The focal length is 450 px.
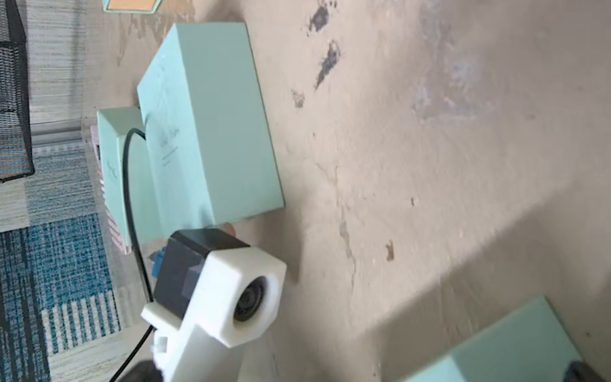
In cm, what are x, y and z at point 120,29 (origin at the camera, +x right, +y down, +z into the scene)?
(-18.9, -15.9, 48.3)

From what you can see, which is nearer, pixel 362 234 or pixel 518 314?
pixel 518 314

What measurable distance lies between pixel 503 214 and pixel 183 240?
140 mm

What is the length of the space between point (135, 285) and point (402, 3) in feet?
1.852

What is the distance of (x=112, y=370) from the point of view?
0.851 m

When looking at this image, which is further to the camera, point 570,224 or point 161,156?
point 161,156

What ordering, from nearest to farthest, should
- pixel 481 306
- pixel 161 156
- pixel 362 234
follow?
pixel 481 306, pixel 362 234, pixel 161 156

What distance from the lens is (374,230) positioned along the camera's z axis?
17.4 centimetres

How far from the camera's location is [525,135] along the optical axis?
0.111 metres

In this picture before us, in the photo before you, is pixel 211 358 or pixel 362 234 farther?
pixel 211 358

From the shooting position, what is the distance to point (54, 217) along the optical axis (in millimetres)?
903

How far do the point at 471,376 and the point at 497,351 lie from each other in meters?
0.010

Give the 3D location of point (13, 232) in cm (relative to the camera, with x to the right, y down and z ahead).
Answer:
(-49.7, 5.9, 87.1)

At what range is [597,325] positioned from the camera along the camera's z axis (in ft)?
0.345

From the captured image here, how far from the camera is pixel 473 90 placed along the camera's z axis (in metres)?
0.121

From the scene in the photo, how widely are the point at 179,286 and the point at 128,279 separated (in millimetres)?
500

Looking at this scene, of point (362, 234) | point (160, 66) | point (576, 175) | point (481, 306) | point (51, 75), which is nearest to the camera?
point (576, 175)

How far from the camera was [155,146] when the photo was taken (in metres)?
0.284

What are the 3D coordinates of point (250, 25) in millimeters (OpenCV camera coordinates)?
(-27, -80, 232)

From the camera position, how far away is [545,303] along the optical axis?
0.115 meters

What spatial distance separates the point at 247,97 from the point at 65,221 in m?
0.791

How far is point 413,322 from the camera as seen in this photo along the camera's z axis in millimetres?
164

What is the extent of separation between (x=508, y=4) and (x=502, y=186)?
45mm
